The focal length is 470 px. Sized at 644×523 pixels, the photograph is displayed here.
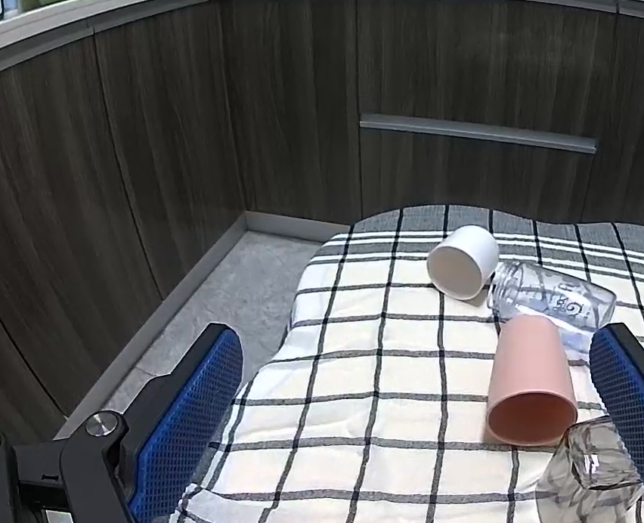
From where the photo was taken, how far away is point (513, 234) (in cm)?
58.6

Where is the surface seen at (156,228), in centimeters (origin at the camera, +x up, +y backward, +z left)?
(6.8, -107.3, 40.3)

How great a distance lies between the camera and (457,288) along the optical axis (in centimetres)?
49.4

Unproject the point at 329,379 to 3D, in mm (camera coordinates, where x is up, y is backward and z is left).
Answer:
(-111, -432, -5)

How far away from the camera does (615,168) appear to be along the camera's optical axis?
943 mm

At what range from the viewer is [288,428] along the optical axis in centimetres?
38.9

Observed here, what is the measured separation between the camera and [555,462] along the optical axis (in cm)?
26.4

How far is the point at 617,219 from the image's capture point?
40.11 inches

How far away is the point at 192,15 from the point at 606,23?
968 millimetres

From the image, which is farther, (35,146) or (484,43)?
(484,43)

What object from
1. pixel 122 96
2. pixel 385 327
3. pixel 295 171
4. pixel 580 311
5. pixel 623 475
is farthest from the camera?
pixel 295 171

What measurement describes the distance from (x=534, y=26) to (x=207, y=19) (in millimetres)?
795

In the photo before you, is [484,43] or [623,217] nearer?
[484,43]

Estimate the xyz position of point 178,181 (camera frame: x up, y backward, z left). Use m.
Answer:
(0.189, -1.113, 0.364)

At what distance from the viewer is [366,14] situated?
37.92 inches

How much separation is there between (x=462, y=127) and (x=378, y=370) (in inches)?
31.28

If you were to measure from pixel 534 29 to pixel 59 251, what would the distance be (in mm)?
1080

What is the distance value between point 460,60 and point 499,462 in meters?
0.89

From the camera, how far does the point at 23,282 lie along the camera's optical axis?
72.2 cm

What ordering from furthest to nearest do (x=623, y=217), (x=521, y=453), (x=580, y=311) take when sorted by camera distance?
(x=623, y=217), (x=580, y=311), (x=521, y=453)

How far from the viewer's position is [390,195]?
1.23m

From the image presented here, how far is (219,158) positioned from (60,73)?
60.0cm

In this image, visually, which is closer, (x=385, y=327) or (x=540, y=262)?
(x=385, y=327)
